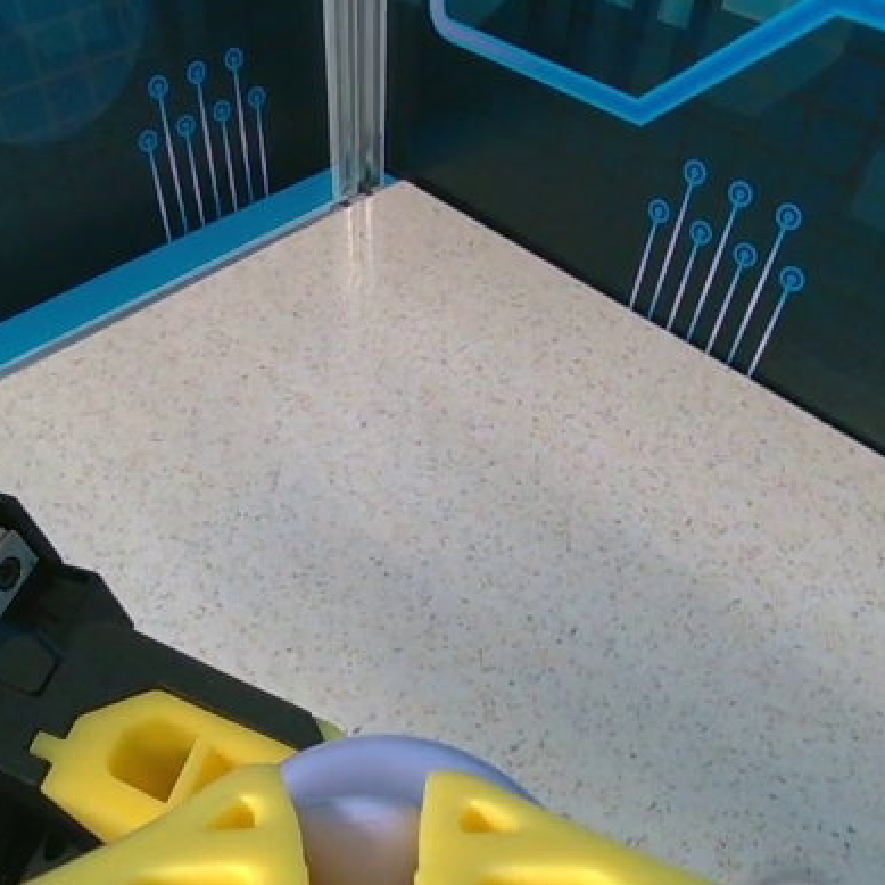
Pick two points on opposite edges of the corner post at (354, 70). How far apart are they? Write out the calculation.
Real span ≈ 5.4 cm
Opposite edges: (326, 70), (385, 70)
Span in the image = 385 − 326 = 59 px
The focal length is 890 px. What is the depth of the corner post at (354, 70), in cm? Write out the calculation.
Depth = focal length × real span / span in the image = 890 × 5.4 / 59 = 81.5 cm
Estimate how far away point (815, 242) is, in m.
0.58
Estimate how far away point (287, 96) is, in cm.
80.1
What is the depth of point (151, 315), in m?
0.72
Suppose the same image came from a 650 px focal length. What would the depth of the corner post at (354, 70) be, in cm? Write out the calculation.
Depth = focal length × real span / span in the image = 650 × 5.4 / 59 = 59.5 cm
